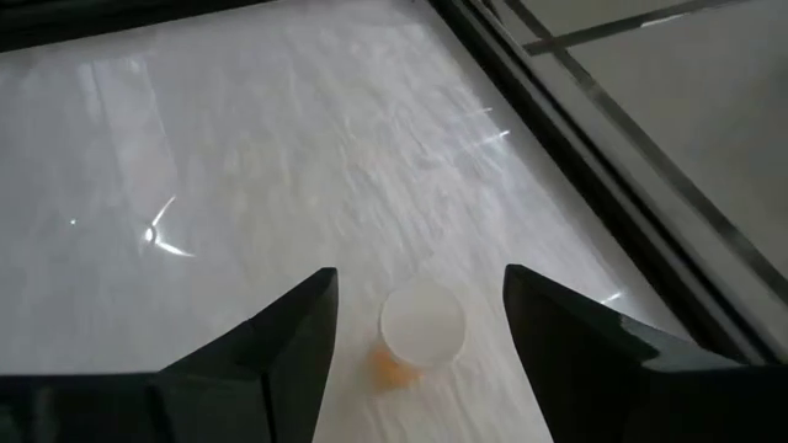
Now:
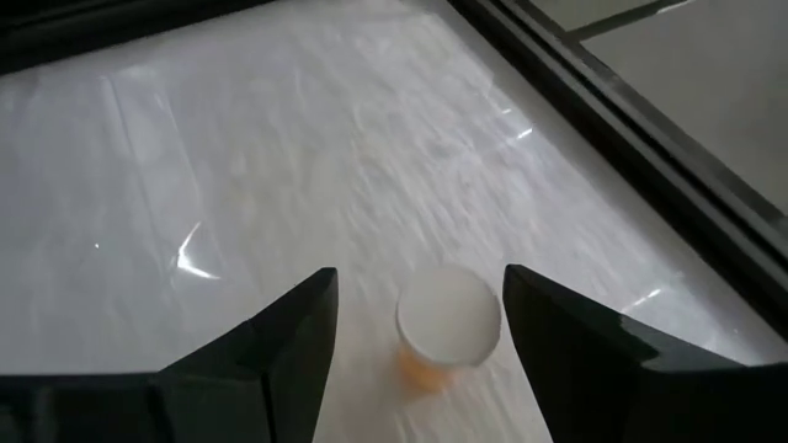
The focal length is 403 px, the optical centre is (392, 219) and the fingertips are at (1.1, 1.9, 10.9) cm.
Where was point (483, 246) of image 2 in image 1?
[454, 256]
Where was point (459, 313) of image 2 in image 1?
[432, 323]
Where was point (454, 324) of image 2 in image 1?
[427, 332]
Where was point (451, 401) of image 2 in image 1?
[416, 395]
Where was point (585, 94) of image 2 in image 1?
[549, 109]
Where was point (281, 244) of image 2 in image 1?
[270, 244]
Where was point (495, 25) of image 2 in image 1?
[477, 38]
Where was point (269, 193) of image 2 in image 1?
[259, 194]
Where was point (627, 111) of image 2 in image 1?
[584, 127]
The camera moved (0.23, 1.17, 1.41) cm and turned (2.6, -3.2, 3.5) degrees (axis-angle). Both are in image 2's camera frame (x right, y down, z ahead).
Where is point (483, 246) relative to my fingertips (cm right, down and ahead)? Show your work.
Match in image 1: (454, 256)
Lens distortion: small
With the camera's turn undone = (454, 256) rotated by (-2.6, 3.2, -3.5) degrees = (480, 270)
Shift in y = 270 - 246 = 24 px
Pixels from centre = 270 - 219 = 51 px
Depth = (focal length × move down - pixels from centre × move ahead) / shift = (403 × 1.17 - 51 × 1.41) / 24 = (471.51 - 71.91) / 24 = 399.6 / 24 = 16.7 cm
Right of the camera = (x - centre x) × depth / focal length = (483 - 392) × 16.7 / 403 = 3.8 cm
Down from the camera = (y - centre y) × depth / focal length = (246 - 219) × 16.7 / 403 = 1.1 cm
Offset = (right, down, depth) - fingertips = (3.8, 1.1, 16.7) - (1.1, 1.9, 10.9) = (2.7, -0.8, 5.8) cm
Between the fingers? no
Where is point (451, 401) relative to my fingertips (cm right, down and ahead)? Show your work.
Match in image 1: (416, 395)
Lens distortion: small
With the camera's turn undone = (416, 395) rotated by (-2.6, 3.2, -3.5) degrees = (451, 416)
Shift in y = 416 - 401 = 15 px
Pixels from centre = 416 - 219 = 197 px
Depth = (focal length × move down - pixels from centre × move ahead) / shift = (403 × 1.17 - 197 × 1.41) / 15 = (471.51 - 277.77) / 15 = 193.74 / 15 = 12.9 cm
Right of the camera = (x - centre x) × depth / focal length = (451 - 392) × 12.9 / 403 = 1.9 cm
Down from the camera = (y - centre y) × depth / focal length = (401 - 219) × 12.9 / 403 = 5.8 cm
Offset = (right, down, depth) - fingertips = (1.9, 5.8, 12.9) - (1.1, 1.9, 10.9) = (0.8, 3.9, 2.0) cm
Between the fingers? no
